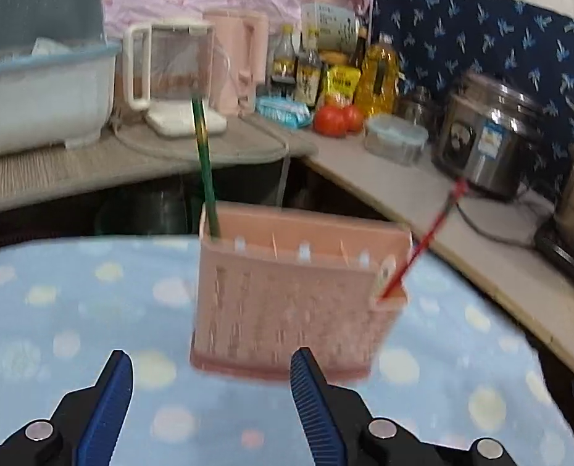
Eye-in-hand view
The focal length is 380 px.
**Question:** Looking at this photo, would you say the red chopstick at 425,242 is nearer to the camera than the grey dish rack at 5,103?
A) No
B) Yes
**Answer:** B)

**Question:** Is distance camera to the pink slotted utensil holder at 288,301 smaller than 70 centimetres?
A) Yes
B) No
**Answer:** A)

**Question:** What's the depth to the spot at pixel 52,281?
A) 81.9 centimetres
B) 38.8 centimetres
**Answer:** B)

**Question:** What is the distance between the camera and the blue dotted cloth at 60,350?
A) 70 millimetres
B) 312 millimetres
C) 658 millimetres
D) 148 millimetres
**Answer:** B)

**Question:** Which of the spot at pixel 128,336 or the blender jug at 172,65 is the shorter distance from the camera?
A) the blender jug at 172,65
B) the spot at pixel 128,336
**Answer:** B)

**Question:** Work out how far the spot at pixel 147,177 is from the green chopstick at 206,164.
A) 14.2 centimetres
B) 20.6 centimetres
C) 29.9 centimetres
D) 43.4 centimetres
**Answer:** C)

